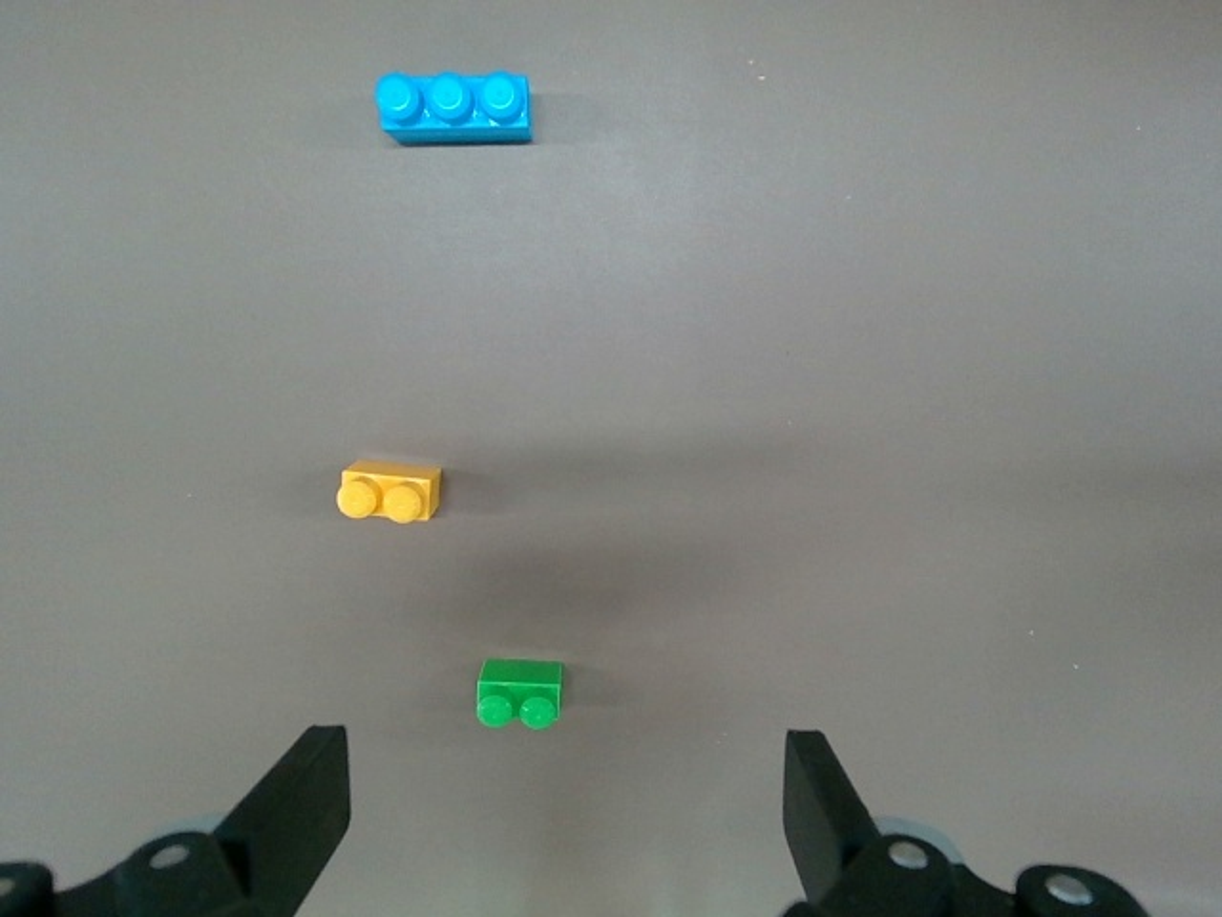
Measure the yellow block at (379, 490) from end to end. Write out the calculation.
Physical size ≈ 6.6 cm
Opposite edges: (341, 487), (438, 497)
Apparent size = √((438 - 341)² + (497 - 487)²) = 98 px
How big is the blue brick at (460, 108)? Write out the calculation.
Physical size ≈ 9.4 cm
Opposite edges: (379, 108), (529, 108)
Apparent size = 529 - 379 = 150 px
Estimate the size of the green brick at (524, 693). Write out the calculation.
Physical size ≈ 6.2 cm
Opposite edges: (477, 692), (559, 695)
Apparent size = √((559 - 477)² + (695 - 692)²) = 82 px
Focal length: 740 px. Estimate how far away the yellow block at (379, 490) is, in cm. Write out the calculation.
Depth = focal length × physical size / apparent size = 740 × 6.6 / 98 = 49.8 cm
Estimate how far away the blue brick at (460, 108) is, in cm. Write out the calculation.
Depth = focal length × physical size / apparent size = 740 × 9.4 / 150 = 46.4 cm
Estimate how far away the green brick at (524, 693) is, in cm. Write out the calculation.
Depth = focal length × physical size / apparent size = 740 × 6.2 / 82 = 56.0 cm
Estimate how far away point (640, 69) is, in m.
0.502
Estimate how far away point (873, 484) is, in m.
0.575
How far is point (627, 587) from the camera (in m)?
0.586
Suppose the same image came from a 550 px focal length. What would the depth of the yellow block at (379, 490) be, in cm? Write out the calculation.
Depth = focal length × physical size / apparent size = 550 × 6.6 / 98 = 37.0 cm
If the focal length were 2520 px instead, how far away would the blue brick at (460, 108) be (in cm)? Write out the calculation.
Depth = focal length × physical size / apparent size = 2520 × 9.4 / 150 = 157.9 cm
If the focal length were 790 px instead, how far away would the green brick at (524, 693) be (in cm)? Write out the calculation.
Depth = focal length × physical size / apparent size = 790 × 6.2 / 82 = 59.7 cm
